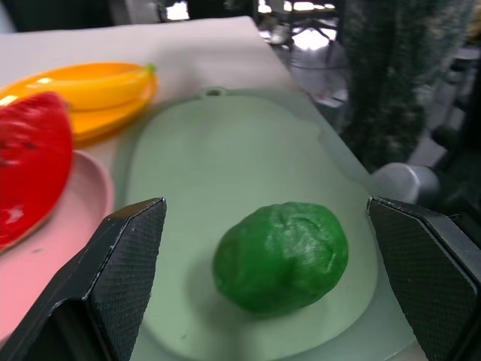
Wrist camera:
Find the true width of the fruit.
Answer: 6.7 cm.
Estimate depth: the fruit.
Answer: 12.8 cm.
